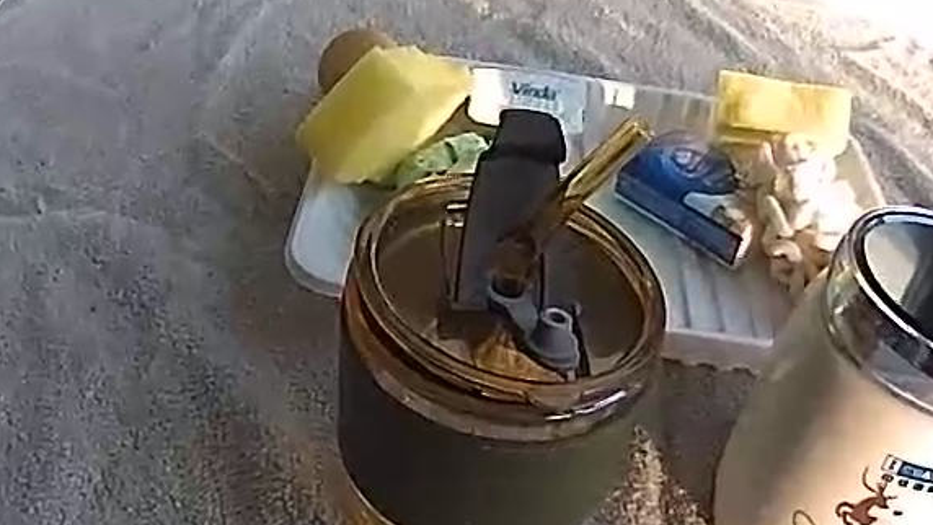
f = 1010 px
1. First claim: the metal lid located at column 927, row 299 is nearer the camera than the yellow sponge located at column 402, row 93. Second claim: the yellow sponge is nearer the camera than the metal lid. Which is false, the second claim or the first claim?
the second claim
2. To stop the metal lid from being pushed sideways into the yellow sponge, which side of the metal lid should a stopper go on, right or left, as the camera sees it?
left
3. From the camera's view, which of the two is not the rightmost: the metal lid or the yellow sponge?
the yellow sponge
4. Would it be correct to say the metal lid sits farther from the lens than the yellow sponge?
no
